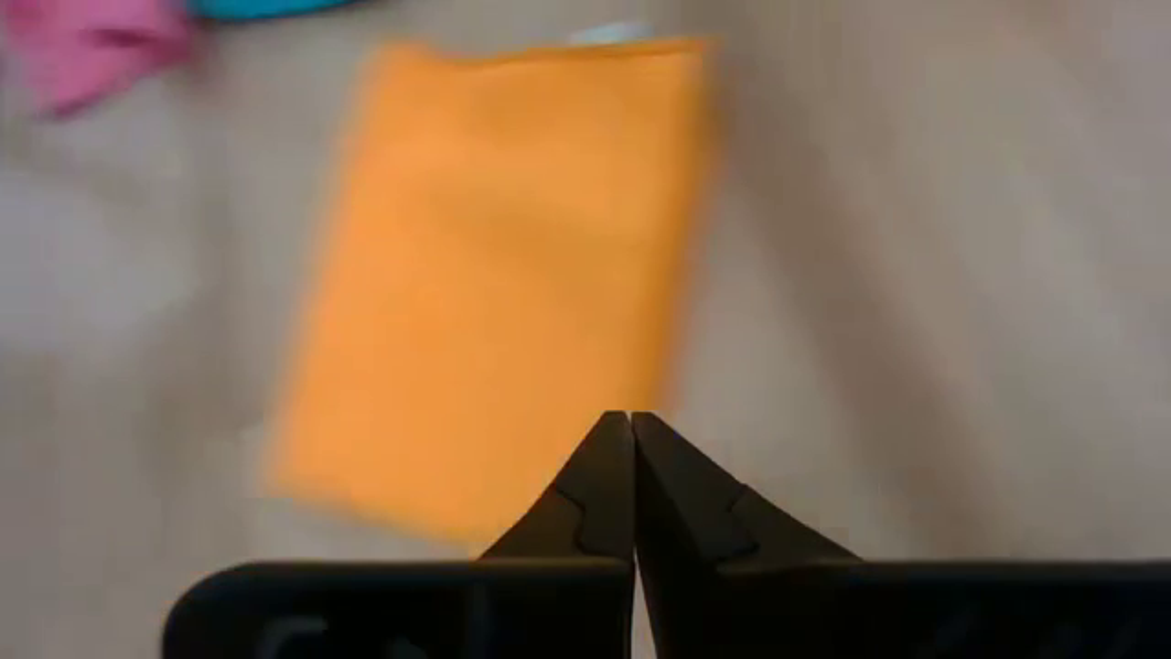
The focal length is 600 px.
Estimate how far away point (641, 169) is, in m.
0.223
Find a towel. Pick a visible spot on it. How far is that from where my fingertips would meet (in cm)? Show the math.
Where the fingertips would meet: pixel (640, 433), depth ≈ 10.9 cm
Towel: pixel (513, 257), depth ≈ 22.9 cm
Ahead = object depth − fingertip depth = 22.9 − 10.9 = 12.0 cm
Right of the fingertips ≈ -3.7 cm
Down from the fingertips ≈ -4.8 cm
Total distance = √(ahead² + right² + down²) = √(12.0² + (-3.7)² + (-4.8)²) = 13.4 cm
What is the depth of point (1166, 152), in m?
0.176
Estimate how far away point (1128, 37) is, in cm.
18.6
